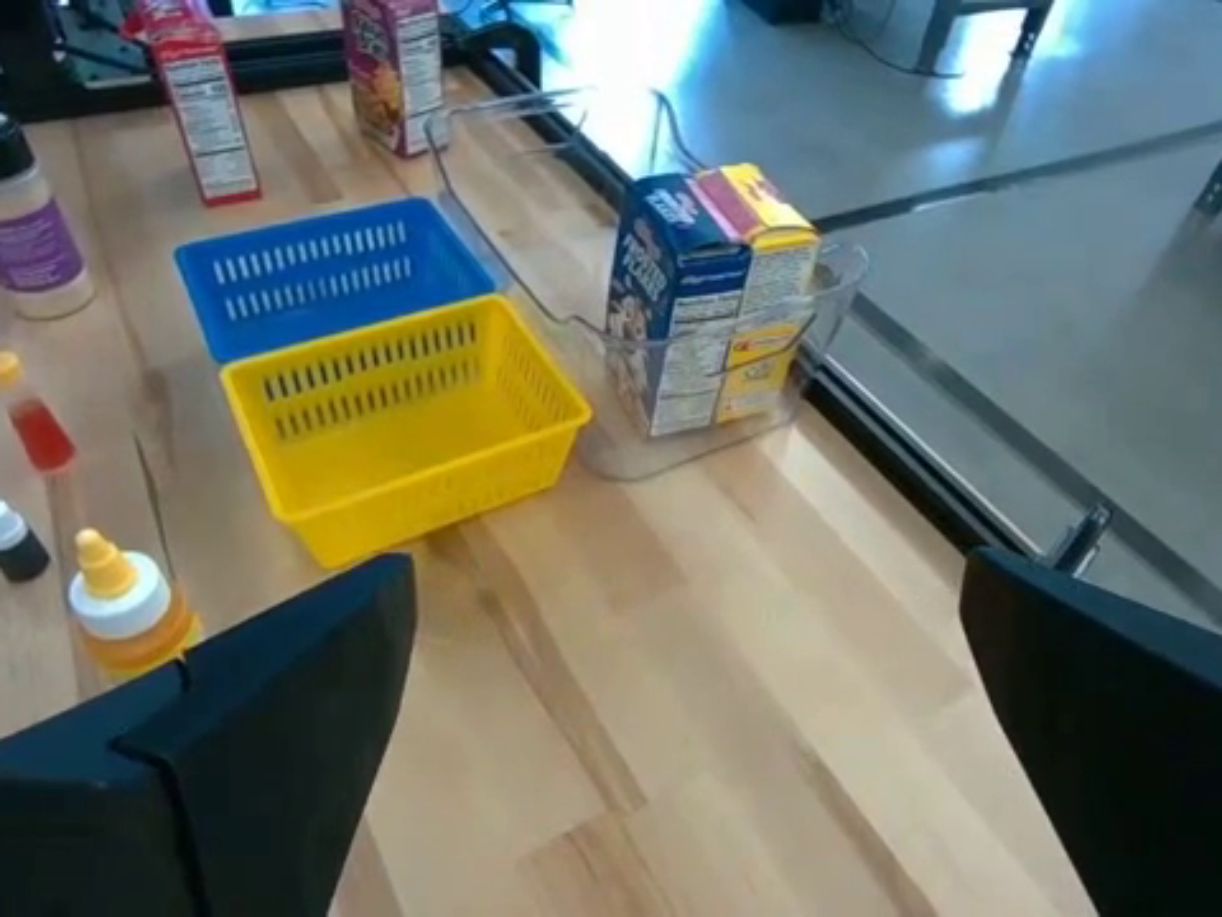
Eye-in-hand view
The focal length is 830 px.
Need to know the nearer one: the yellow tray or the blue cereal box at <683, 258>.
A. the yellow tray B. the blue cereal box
B
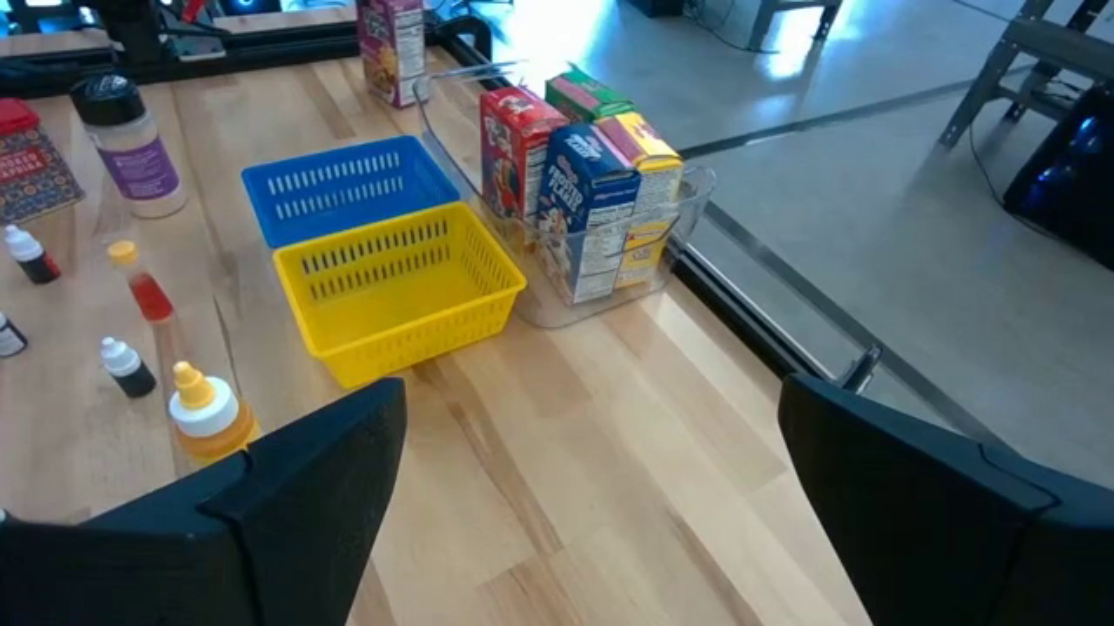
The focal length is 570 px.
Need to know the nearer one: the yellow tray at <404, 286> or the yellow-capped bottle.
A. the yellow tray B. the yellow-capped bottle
B
